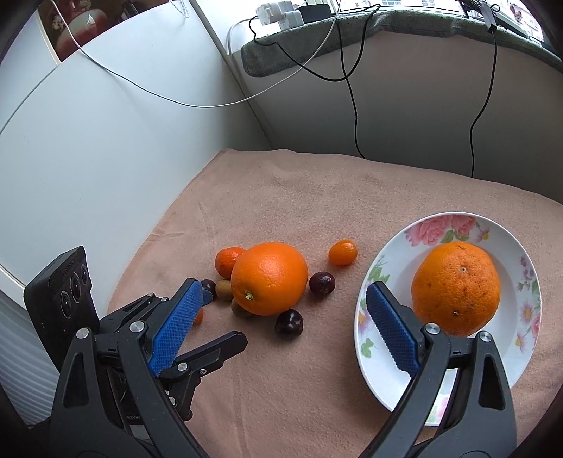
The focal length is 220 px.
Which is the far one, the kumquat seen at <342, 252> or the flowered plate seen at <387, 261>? kumquat
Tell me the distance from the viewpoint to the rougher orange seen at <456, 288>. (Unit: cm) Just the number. 10
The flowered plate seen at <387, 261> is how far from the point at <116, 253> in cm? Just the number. 42
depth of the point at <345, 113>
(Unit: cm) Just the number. 37
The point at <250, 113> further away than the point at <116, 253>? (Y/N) Y
